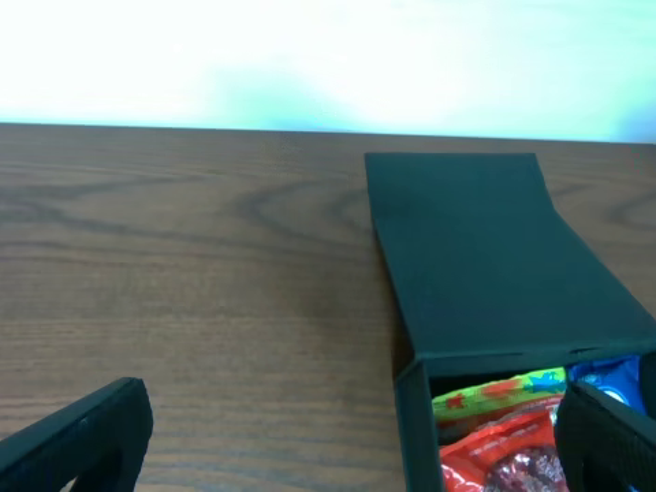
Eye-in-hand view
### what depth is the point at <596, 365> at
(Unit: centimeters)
34.8cm

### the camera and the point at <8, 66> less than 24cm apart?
no

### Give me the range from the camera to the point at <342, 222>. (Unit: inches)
17.4in

